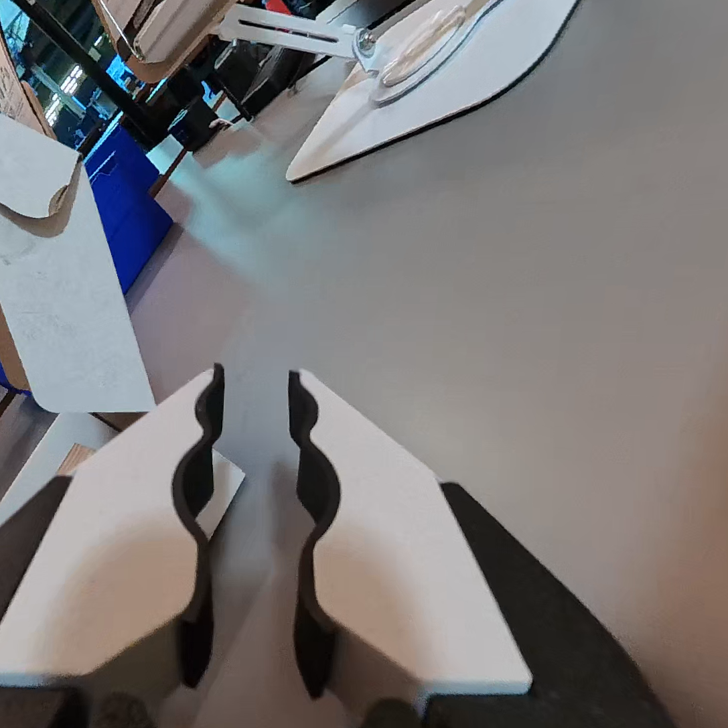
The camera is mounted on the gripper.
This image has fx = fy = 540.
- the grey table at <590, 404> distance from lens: 16.5cm
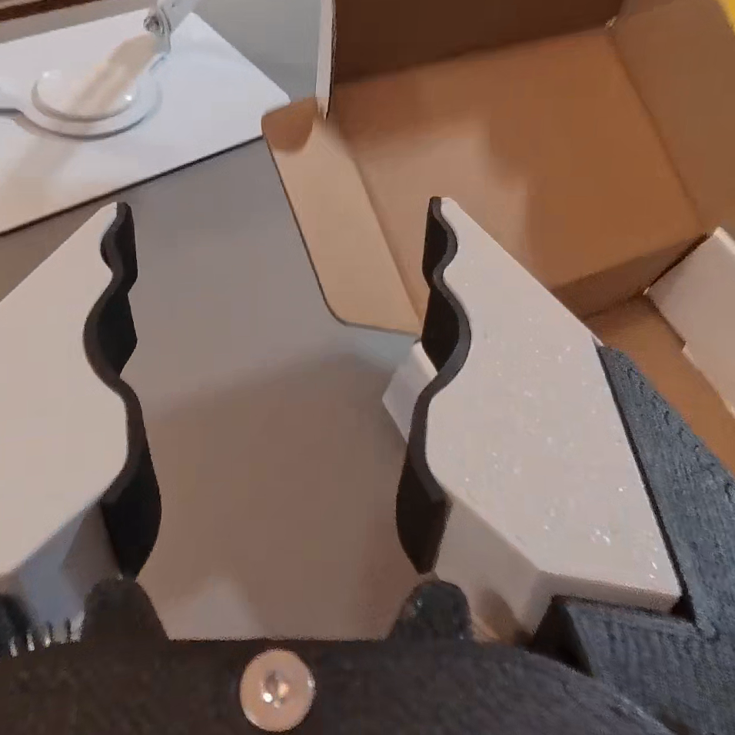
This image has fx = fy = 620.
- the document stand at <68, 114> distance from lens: 32.6cm
